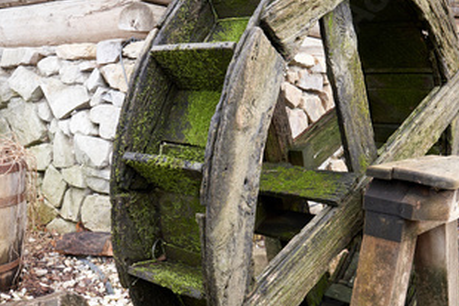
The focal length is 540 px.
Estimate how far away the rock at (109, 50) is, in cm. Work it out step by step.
Opposite edges: (95, 52), (122, 52)
True size ~ 20.5 cm
Size in pixels = 122 - 95 = 27 px
Depth = focal length * true size / size in pixels = 540 * 20.5 / 27 = 410.0 cm
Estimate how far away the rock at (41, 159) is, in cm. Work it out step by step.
Opposite edges: (40, 143), (40, 171)
True size ~ 25.7 cm
Size in pixels = 171 - 143 = 28 px
Depth = focal length * true size / size in pixels = 540 * 25.7 / 28 = 495.6 cm
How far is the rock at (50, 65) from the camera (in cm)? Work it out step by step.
Opposite edges: (37, 66), (61, 66)
True size ~ 21.3 cm
Size in pixels = 61 - 37 = 24 px
Depth = focal length * true size / size in pixels = 540 * 21.3 / 24 = 479.2 cm
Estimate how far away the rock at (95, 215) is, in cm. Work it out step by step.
Opposite edges: (95, 193), (95, 231)
True size ~ 31.0 cm
Size in pixels = 231 - 193 = 38 px
Depth = focal length * true size / size in pixels = 540 * 31.0 / 38 = 440.5 cm
